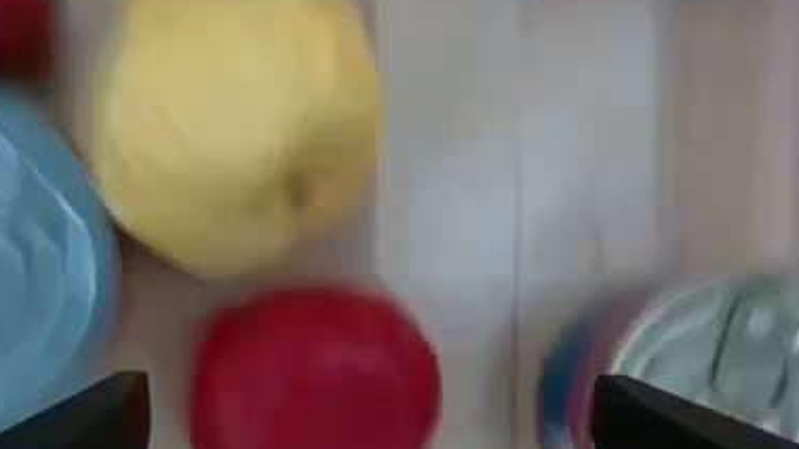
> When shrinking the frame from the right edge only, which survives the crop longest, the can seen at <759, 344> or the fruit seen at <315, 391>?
the fruit
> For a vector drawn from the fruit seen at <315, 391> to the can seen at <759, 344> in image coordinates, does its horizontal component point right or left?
right
